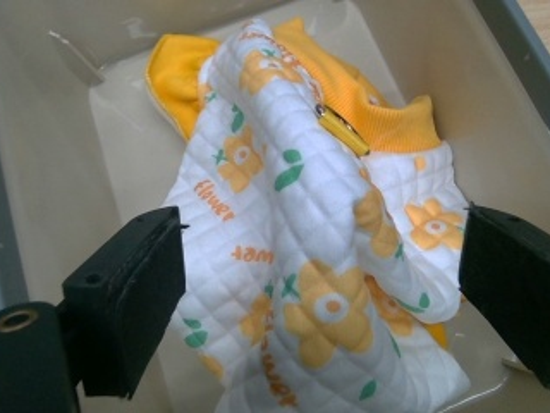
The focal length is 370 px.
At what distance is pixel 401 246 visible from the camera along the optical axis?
11.9 cm

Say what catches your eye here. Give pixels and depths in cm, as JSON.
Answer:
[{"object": "white quilted garment", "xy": [310, 258], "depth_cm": 10.4}]

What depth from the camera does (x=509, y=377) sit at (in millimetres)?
176

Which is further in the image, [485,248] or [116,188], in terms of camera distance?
[116,188]

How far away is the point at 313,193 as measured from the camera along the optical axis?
0.356 ft

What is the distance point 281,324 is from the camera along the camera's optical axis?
0.352ft

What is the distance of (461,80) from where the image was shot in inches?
6.30

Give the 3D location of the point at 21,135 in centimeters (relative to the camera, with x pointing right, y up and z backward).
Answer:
(-10.1, 2.8, -15.0)

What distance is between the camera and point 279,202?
118 millimetres

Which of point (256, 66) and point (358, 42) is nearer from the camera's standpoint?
point (256, 66)

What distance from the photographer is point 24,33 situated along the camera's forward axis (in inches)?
6.82

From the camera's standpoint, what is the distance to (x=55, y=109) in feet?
0.606

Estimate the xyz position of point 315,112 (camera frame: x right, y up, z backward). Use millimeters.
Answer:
(14, 32, -128)

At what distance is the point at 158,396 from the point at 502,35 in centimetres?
21.2

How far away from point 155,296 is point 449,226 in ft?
0.434

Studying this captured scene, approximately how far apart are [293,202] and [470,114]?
0.103m

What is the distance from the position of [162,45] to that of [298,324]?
0.176 metres

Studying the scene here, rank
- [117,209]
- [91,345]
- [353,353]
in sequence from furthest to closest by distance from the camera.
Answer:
[117,209] > [353,353] > [91,345]
